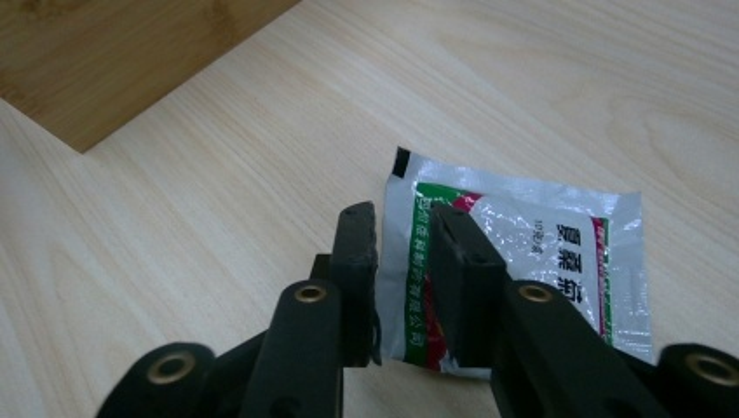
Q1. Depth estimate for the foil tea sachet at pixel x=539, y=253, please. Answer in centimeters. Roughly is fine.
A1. 11cm

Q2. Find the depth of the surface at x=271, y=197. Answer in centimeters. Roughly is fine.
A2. 14cm

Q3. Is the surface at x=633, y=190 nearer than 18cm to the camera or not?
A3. yes

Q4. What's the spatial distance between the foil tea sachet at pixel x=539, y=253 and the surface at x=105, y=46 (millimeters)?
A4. 173mm

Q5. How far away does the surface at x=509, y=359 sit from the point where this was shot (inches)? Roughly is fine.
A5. 3in

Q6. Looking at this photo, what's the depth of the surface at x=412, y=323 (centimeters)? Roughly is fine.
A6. 10cm

